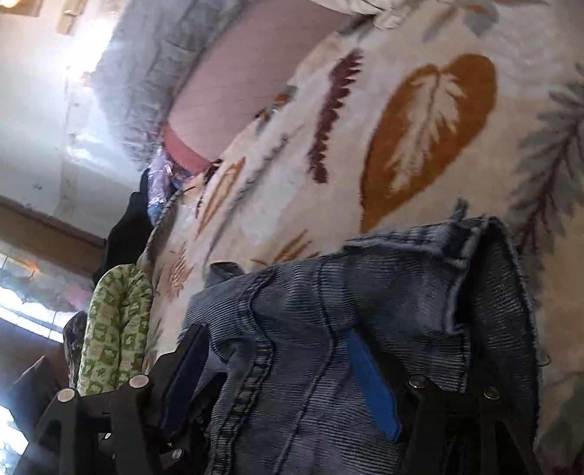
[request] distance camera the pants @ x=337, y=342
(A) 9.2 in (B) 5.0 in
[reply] (B) 5.0 in
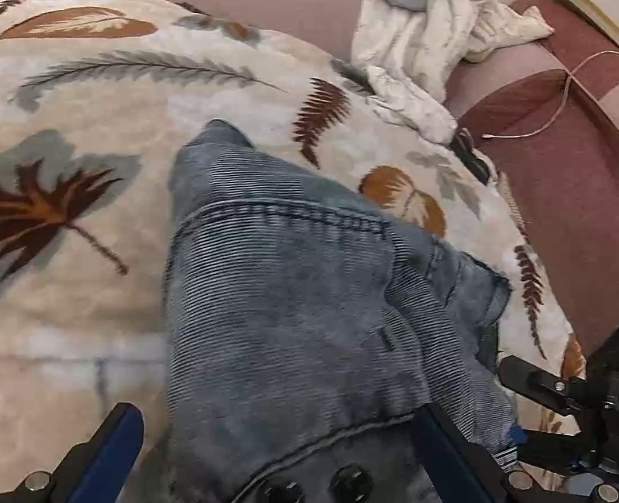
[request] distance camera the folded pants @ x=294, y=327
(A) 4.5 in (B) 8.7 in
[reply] (A) 4.5 in
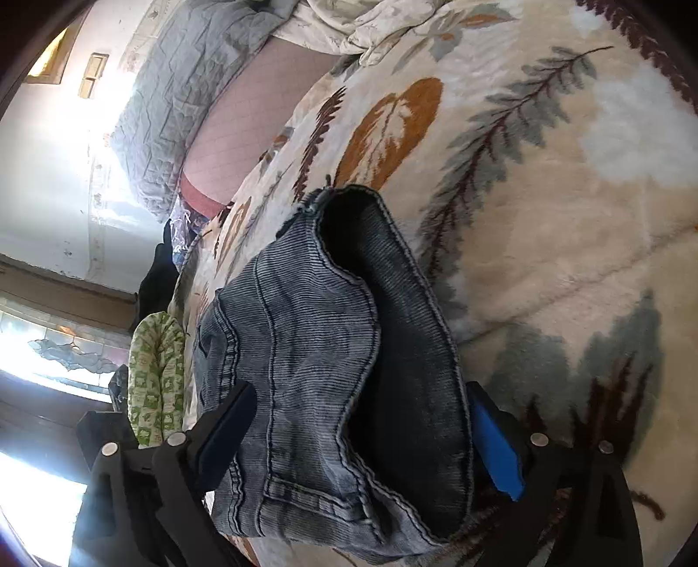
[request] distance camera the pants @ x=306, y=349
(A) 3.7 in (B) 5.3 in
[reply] (B) 5.3 in
